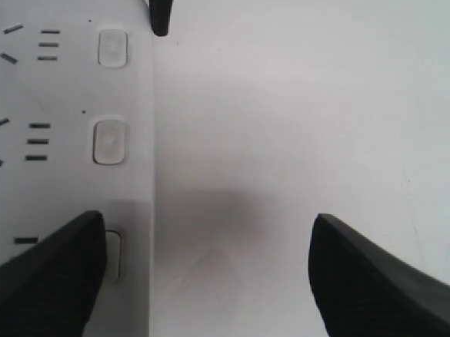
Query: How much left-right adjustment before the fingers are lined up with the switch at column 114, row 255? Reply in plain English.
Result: Measured left/right from the fingertips, the switch at column 114, row 255 sits 3.0 centimetres to the left.
